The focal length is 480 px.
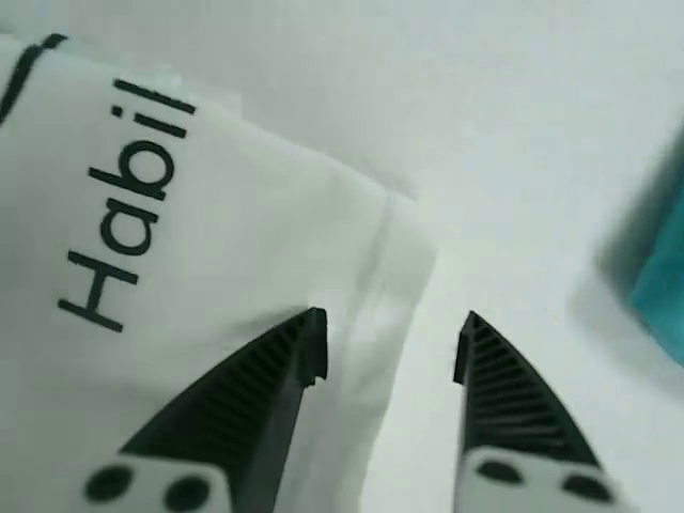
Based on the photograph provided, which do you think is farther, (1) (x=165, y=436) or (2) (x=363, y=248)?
(2) (x=363, y=248)

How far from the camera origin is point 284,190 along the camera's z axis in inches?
5.93

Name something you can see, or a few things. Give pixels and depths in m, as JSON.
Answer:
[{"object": "white shirt", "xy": [193, 322], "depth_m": 0.162}]

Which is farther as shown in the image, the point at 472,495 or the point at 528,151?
the point at 528,151

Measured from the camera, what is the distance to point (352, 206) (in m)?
0.152

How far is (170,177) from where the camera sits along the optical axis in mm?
150

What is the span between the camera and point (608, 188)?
0.491ft

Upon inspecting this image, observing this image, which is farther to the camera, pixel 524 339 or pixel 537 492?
pixel 524 339

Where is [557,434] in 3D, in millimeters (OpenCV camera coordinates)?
(39, 32, 86)

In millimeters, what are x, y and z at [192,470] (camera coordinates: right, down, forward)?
(-22, 34, 75)

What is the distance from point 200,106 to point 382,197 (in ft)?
0.200

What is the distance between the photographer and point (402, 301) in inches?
6.28

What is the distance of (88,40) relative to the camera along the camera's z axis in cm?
14.1

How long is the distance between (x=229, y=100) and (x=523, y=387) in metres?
0.110

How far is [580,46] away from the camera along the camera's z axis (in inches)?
5.51

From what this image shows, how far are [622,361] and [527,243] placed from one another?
2.13 inches

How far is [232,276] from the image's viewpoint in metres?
0.158

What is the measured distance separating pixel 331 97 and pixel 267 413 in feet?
0.303
